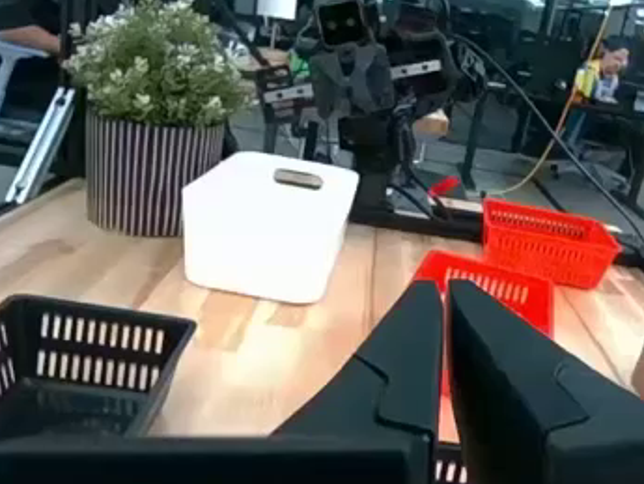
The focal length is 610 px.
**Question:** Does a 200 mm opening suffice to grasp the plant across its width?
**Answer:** yes

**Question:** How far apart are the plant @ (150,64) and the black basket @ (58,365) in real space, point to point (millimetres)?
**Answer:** roughly 305 mm

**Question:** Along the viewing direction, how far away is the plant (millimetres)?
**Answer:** roughly 568 mm

